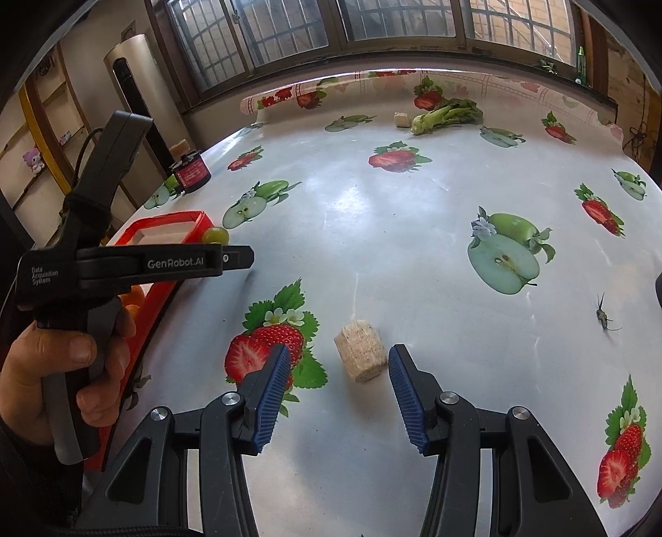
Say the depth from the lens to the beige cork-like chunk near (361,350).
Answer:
Approx. 0.122 m
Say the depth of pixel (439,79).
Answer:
Approx. 0.341 m
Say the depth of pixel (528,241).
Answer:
Approx. 0.164 m
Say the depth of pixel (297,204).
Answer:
Approx. 0.251 m
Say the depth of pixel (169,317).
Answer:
Approx. 0.198 m
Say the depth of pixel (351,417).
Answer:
Approx. 0.124 m
